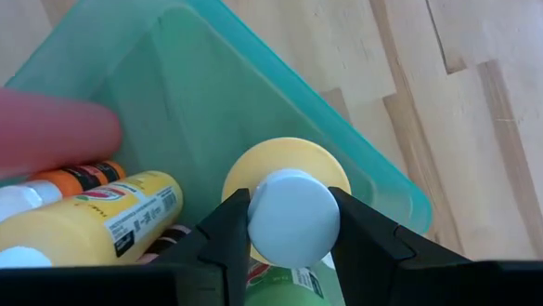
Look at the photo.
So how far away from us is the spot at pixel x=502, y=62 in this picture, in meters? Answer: roughly 0.25 m
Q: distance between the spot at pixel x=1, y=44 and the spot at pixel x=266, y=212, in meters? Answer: roughly 0.29 m
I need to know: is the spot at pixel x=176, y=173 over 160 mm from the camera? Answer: yes
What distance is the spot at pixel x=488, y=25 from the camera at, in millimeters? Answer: roughly 246 mm
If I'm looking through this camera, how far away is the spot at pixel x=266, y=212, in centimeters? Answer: roughly 9 cm
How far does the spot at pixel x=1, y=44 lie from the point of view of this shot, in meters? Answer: roughly 0.24 m
